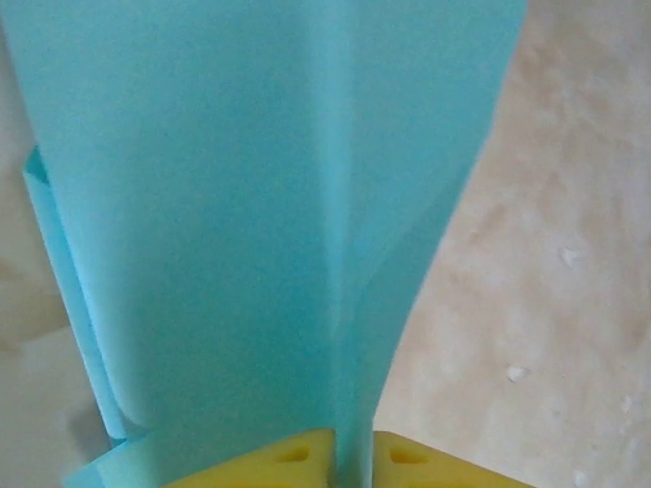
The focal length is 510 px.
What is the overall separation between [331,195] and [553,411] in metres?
0.113

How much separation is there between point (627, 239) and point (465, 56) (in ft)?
0.385

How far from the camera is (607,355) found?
190mm

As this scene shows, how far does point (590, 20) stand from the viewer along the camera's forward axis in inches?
8.15

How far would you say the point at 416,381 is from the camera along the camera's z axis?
4.97 inches

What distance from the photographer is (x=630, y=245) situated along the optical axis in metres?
0.212

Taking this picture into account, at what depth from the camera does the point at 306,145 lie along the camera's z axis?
0.105 meters

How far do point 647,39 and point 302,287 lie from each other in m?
0.241

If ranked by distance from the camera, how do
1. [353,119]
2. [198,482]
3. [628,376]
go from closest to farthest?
[198,482] < [353,119] < [628,376]

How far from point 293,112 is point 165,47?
2.6cm

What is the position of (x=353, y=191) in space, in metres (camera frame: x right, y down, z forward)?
(0.006, -0.012, 0.118)

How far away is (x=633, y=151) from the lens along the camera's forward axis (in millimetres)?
222

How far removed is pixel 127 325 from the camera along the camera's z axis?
0.085 meters

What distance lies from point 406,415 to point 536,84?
12.3 cm

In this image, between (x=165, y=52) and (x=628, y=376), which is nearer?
(x=165, y=52)

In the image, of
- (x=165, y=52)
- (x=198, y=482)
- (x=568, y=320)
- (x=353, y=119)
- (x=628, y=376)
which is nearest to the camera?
(x=198, y=482)

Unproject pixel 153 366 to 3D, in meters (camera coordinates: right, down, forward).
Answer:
(-0.029, 0.021, 0.086)

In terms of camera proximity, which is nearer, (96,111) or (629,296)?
(96,111)

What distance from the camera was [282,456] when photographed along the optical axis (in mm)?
79

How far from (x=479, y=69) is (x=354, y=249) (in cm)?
7.8

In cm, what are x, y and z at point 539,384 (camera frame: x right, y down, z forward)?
(6.9, 4.5, 15.9)

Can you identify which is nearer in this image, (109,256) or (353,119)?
(109,256)

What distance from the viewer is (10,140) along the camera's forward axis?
80mm
